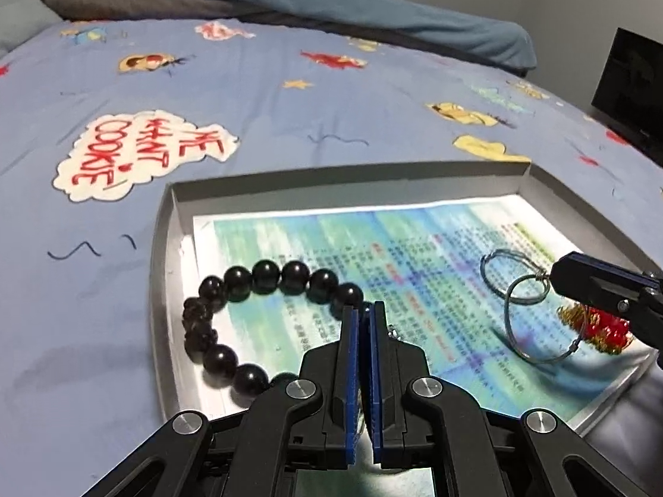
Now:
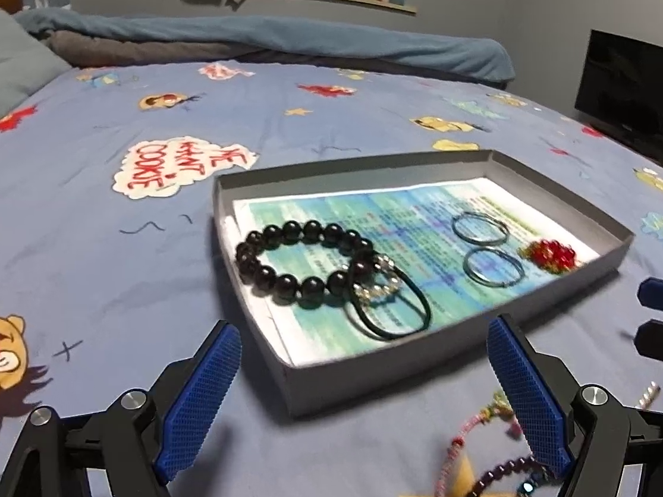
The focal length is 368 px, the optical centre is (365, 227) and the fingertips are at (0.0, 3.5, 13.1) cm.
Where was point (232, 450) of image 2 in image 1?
out of view
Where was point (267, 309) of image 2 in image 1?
[222, 411]
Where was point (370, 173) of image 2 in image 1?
[379, 186]
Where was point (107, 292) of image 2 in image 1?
[22, 353]
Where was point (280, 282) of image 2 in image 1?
[241, 375]
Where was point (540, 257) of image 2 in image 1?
[586, 326]
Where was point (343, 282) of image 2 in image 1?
[331, 370]
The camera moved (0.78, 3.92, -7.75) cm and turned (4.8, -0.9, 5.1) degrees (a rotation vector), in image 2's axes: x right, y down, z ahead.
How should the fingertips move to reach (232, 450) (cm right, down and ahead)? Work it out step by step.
Match in image 1: out of view, so can't triangulate
Depth ~ 11.8 cm
Right of the camera ~ -5.2 cm
Down from the camera ~ 8.8 cm
Offset = (right, down, depth) - fingertips = (-5.2, 8.8, 11.8) - (0.0, 3.5, 13.1) = (-5.2, 5.3, -1.3) cm
Would closing now pinch that exact spot? no
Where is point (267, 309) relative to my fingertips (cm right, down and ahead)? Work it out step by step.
Match in image 1: (222, 411)
Lens distortion: too large to triangulate
Depth ~ 19.0 cm
Right of the camera ~ -5.3 cm
Down from the camera ~ 4.4 cm
Offset = (right, down, depth) - fingertips = (-5.3, 4.4, 19.0) - (0.0, 3.5, 13.1) = (-5.3, 0.9, 5.9) cm
Would closing now pinch that exact spot? no
